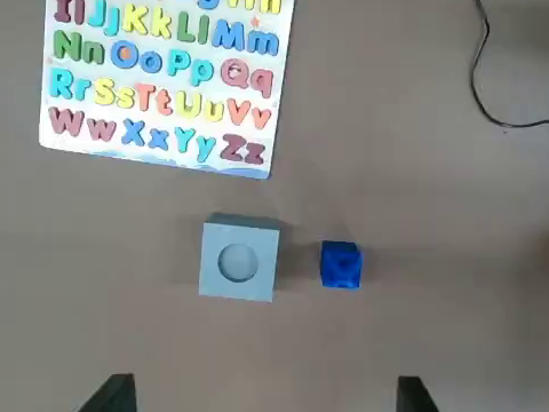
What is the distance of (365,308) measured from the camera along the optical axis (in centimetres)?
61.9

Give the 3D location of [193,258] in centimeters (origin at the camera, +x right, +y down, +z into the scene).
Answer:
(-11.0, 7.2, 61.2)

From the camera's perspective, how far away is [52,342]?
24.87 inches

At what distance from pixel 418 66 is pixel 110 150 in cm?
41.1

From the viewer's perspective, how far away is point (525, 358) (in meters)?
0.63

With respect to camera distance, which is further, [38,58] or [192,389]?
[192,389]

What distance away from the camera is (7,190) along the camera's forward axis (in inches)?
23.70

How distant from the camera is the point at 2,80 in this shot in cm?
58.3

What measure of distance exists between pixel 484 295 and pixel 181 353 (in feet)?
1.45

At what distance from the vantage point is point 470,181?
592 mm

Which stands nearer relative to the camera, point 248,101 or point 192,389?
point 248,101

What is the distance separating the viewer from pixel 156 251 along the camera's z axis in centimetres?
61.1

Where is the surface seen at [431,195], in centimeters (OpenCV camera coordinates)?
(21.3, -1.5, 59.6)

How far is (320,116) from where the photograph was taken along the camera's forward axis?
58.4 cm

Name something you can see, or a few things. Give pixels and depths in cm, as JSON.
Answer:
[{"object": "grey block", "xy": [239, 261], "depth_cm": 54.0}, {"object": "blue toy", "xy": [340, 267], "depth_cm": 53.3}]

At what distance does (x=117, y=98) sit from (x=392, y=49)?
1.165 feet

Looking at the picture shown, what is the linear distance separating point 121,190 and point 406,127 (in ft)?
1.26
